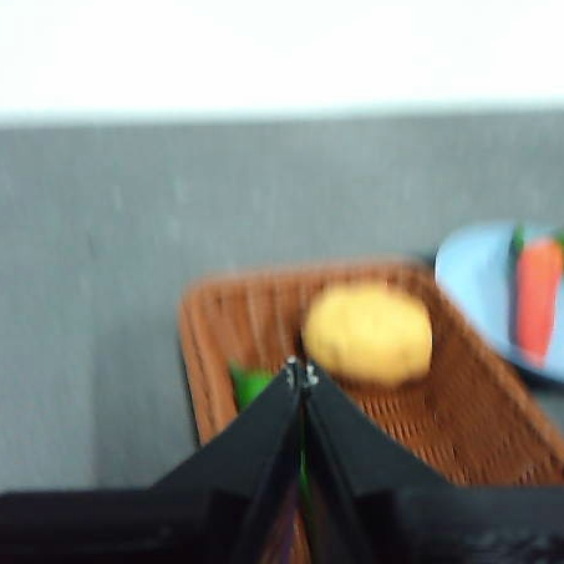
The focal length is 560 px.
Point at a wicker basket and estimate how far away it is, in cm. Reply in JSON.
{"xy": [468, 420], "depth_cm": 36.2}
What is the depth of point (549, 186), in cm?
70.9
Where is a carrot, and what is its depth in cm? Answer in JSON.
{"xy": [539, 264], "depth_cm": 51.4}
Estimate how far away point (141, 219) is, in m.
0.558
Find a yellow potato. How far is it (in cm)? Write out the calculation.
Location: (365, 330)
Edge pixels: (306, 319), (430, 344)
Size in pixels = sqrt((430 - 306)^2 + (344 - 319)^2) = 126 px
Physical size: about 8.7 cm
Distance = focal length * physical size / size in pixels = 560 * 8.7 / 126 = 38.7 cm
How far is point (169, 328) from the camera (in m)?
0.440
